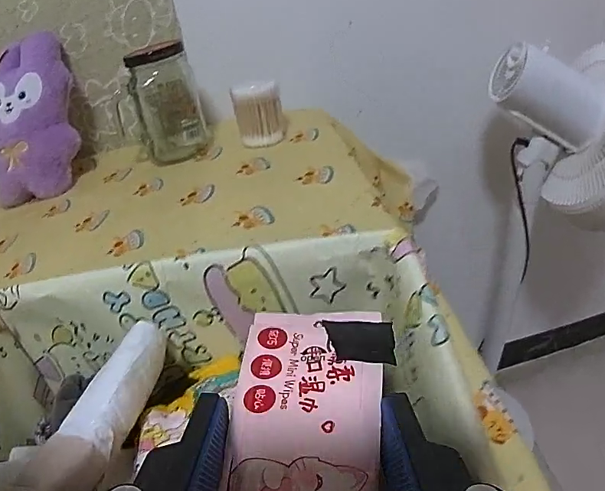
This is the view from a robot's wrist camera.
So how far away from us is the spot at pixel <187, 186> in this picture? In m, please. Round it. Just the number.
0.49

Say whether the pink wipes packet at <299, 474> is located less than 0.2 m from the camera that shot this. Reply YES or NO.
YES.

What's the distance from my viewpoint to the spot at pixel <119, 393>? In m, please. Round it. Just the number.
0.15

Does the camera see the spot at pixel <592, 219> from a shorter distance than the spot at pixel <130, 250>? Reply YES or NO.
NO.

Along the viewing direction, how far away is the spot at pixel <307, 37>? In m, please. Round it. Just the number.
0.62

What's the depth of the spot at pixel <269, 215> in this frame? In m, please. Round it. Just the number.
0.41

Range to the spot at pixel <385, 137>? In m, please. Round it. Just the number.
0.71

how far the spot at pixel <307, 37> from the spot at pixel <592, 219>
In m, please. Round it. Just the number.
0.46

